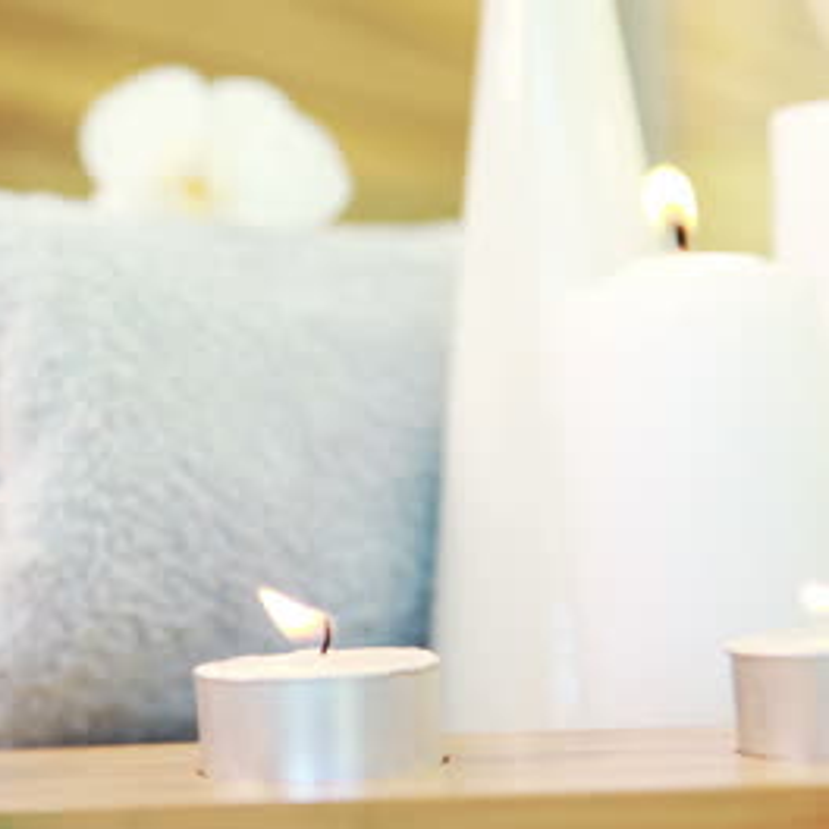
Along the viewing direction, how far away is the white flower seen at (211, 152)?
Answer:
That's 24.1 inches.
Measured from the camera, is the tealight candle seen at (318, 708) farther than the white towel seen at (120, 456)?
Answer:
no
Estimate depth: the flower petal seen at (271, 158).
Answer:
24.1 inches from the camera.
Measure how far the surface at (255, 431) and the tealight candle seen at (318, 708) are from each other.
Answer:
It's about 5.2 inches.
